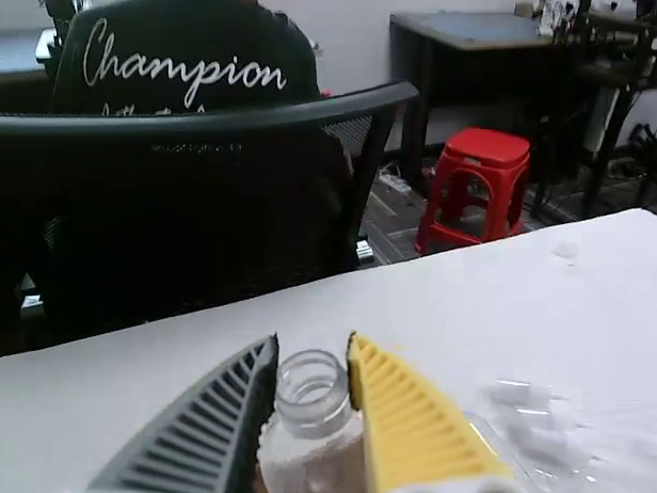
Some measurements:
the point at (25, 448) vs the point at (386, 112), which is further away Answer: the point at (386, 112)
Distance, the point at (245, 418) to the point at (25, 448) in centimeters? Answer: Around 35.6 centimeters.
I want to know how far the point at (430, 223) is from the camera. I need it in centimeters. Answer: 184.7 centimeters.
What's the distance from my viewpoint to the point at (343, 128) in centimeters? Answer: It's about 53.9 centimeters away.
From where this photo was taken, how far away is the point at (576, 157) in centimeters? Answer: Roughly 230.3 centimeters from the viewpoint.
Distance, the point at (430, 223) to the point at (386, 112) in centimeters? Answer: Close to 134.6 centimeters.
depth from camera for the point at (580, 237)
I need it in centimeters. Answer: That's 60.9 centimeters.
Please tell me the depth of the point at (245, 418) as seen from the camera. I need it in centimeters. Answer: Estimated at 9.4 centimeters.
